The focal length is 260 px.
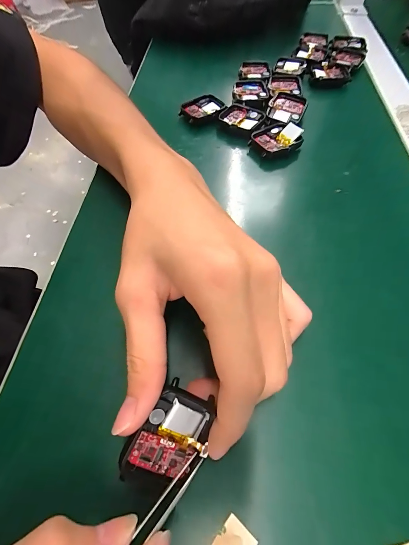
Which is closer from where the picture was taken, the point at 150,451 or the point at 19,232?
the point at 150,451

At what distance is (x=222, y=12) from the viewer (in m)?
0.364

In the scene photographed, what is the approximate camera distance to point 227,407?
0.112 metres

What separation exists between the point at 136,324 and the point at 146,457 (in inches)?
2.43

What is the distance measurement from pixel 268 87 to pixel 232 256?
0.924 ft

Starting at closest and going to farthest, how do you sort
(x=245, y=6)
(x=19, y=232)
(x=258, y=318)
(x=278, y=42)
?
(x=258, y=318), (x=245, y=6), (x=278, y=42), (x=19, y=232)

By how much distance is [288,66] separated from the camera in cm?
33.1

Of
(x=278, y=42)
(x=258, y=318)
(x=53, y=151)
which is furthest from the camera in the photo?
(x=53, y=151)

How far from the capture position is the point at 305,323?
15.3cm

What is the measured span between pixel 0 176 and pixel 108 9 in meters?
0.895

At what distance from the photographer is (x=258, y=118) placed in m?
0.272

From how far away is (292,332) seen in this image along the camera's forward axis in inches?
5.98

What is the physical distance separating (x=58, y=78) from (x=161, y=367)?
0.279 m

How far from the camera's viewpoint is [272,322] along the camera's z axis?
0.119 metres

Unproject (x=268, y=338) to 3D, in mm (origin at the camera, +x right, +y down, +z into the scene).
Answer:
(28, 29, 117)

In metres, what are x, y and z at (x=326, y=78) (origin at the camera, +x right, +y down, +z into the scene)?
(0.144, -0.228, 0.312)

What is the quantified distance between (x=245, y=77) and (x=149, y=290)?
0.321 m

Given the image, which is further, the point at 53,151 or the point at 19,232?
the point at 53,151

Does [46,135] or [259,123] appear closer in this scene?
[259,123]

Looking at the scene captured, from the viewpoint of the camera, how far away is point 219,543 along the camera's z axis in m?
0.120

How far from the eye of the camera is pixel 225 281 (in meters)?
0.106

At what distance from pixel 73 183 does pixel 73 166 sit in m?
0.088

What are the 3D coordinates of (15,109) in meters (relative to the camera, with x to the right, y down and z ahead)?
(-0.173, -0.149, 0.241)
